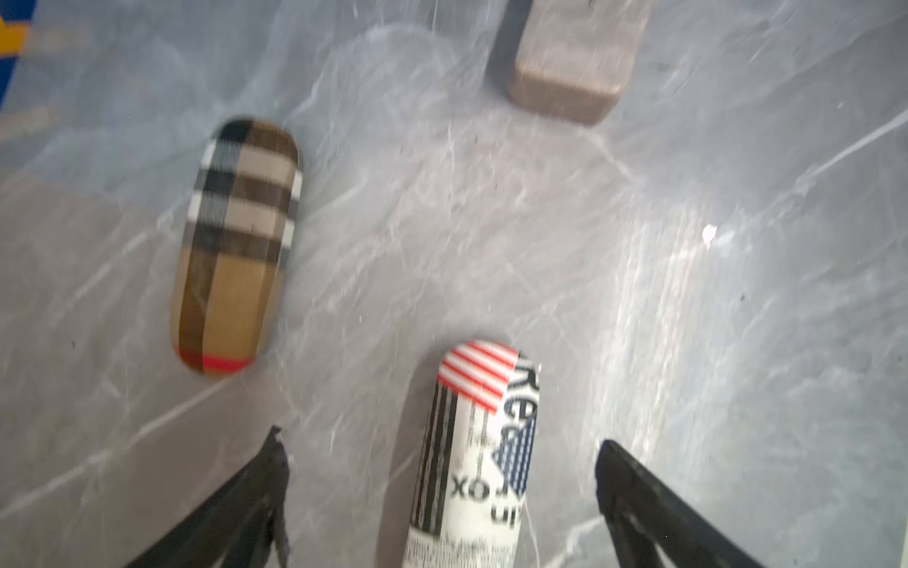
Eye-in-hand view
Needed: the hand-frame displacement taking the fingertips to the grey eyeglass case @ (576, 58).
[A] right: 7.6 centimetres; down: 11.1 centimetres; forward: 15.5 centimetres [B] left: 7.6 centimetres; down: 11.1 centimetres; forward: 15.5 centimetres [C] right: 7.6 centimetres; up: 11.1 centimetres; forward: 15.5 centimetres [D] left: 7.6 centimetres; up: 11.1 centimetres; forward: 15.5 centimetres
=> C
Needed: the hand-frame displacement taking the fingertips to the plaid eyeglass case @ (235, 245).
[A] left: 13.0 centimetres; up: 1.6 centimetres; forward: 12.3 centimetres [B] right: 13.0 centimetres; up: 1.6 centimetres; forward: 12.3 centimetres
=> A
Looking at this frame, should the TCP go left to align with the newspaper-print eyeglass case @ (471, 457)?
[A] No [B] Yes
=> A
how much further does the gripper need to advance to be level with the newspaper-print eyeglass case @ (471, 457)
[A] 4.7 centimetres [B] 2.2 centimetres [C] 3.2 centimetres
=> A
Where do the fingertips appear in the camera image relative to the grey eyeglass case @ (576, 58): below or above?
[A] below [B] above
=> A
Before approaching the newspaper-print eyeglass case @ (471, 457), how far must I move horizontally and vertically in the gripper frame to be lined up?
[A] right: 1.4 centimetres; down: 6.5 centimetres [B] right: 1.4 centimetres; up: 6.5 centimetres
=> A
